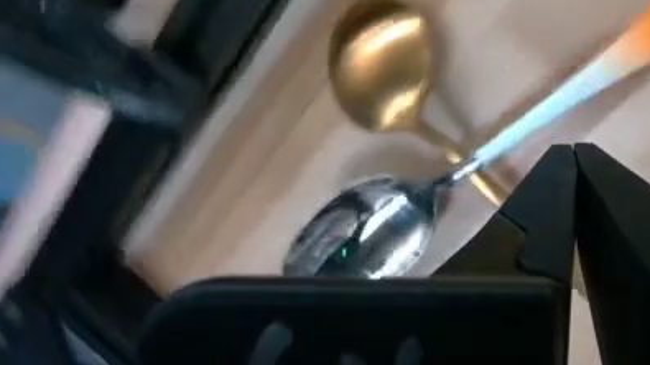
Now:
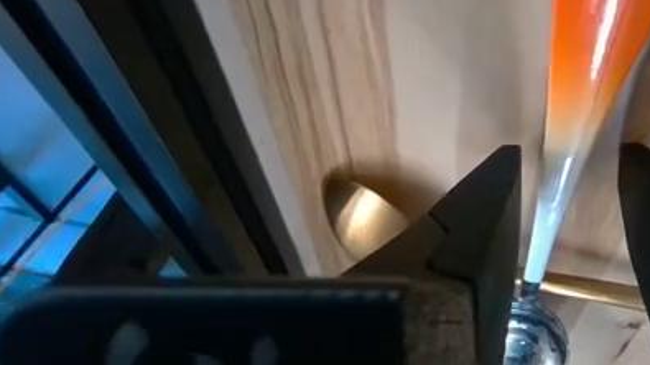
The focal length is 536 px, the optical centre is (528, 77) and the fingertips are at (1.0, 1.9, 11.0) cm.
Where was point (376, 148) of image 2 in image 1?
out of view
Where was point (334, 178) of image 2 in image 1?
[375, 1]
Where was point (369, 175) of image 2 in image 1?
[412, 3]
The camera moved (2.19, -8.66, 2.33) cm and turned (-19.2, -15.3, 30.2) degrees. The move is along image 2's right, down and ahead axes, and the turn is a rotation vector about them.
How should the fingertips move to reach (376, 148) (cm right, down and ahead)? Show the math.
In image 1: out of view, so can't triangulate
Depth by eye ≈ 10.4 cm
Right of the camera = (x - centre x) · depth / focal length = (376 - 528) · 10.4 / 536 = -2.9 cm
Down from the camera = (y - centre y) · depth / focal length = (148 - 77) · 10.4 / 536 = 1.4 cm
From the fingertips = (right, down, depth) - fingertips = (-2.9, 1.4, 10.4) - (1.0, 1.9, 11.0) = (-3.9, -0.5, -0.6) cm
Between the fingers? maybe
